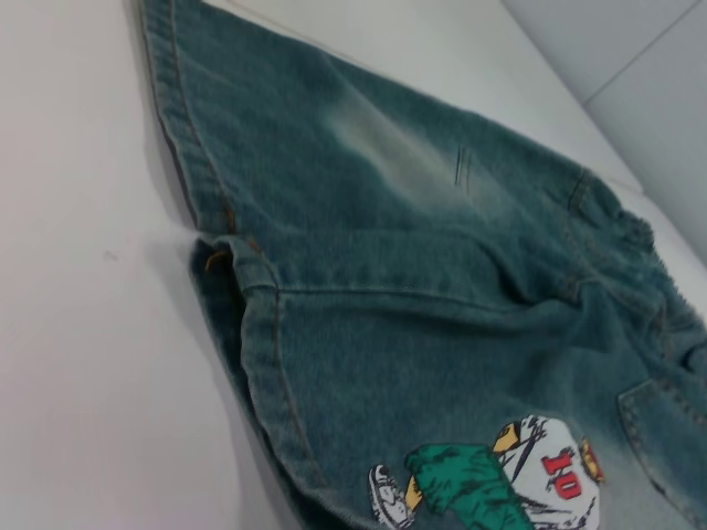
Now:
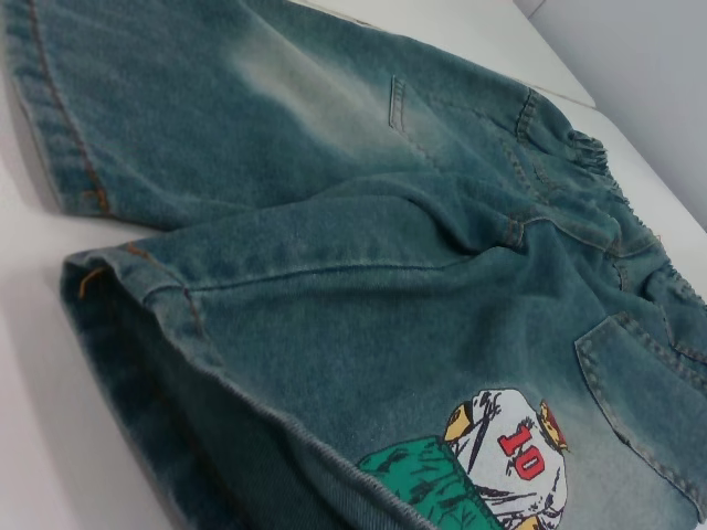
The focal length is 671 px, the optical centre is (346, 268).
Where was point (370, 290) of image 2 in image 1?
[438, 321]
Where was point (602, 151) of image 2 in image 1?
[650, 232]
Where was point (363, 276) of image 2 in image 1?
[434, 308]
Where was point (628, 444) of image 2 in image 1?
[663, 492]
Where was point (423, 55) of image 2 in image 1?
[488, 130]
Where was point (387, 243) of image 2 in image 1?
[455, 282]
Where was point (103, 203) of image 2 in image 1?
[231, 223]
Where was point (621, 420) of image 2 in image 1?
[658, 471]
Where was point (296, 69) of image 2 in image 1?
[379, 132]
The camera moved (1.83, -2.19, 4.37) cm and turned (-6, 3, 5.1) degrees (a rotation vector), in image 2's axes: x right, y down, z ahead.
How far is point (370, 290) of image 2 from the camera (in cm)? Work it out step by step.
Match in image 1: (438, 321)
Lens distortion: small
With the camera's turn undone = (438, 321) rotated by (6, -3, -5.1) degrees = (403, 244)
Parallax in y = 244 - 290 = -46 px
Pixels from centre = 244 - 268 = -24 px
Depth = (focal length * move down - pixels from centre * move ahead) / parallax = (671 * (-2.19) - (-24) * 4.37) / (-46) = (-1469.49 - (-104.88)) / (-46) = -1364.61 / (-46) = 29.7 cm
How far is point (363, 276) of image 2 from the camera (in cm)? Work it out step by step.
Match in image 1: (434, 308)
Lens distortion: small
With the camera's turn undone = (434, 308) rotated by (6, -3, -5.1) degrees = (399, 231)
Parallax in y = 231 - 276 = -45 px
Pixels from centre = 231 - 268 = -37 px
Depth = (focal length * move down - pixels from centre * move ahead) / parallax = (671 * (-2.19) - (-37) * 4.37) / (-45) = (-1469.49 - (-161.69)) / (-45) = -1307.8 / (-45) = 29.1 cm
